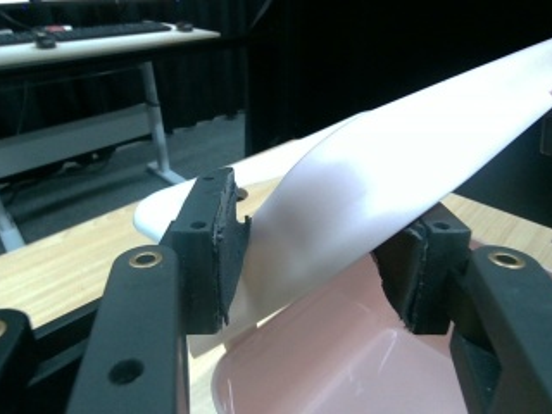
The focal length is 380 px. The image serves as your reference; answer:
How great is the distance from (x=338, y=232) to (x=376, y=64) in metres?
1.252

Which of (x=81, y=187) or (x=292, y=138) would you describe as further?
(x=81, y=187)

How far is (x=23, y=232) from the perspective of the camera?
1.596m

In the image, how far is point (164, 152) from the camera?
6.183 ft

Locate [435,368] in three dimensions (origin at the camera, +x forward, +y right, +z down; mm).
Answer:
(324, 139, 140)

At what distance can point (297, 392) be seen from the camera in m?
0.282

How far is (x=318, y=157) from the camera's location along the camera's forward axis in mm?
91

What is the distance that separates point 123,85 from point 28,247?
1.814m

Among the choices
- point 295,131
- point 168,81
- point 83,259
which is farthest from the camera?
point 168,81

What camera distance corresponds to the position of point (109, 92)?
200.9cm

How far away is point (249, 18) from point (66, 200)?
1574mm

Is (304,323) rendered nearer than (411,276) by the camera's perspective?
No

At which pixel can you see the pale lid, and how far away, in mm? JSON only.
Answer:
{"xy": [428, 145], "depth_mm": 91}

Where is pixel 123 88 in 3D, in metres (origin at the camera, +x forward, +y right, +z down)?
(2.059, -0.844, -0.653)

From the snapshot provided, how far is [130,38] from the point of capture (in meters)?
1.289

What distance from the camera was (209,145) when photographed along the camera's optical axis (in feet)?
7.561

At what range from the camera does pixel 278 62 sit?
4.734ft

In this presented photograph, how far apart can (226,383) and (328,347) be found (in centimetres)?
12.6
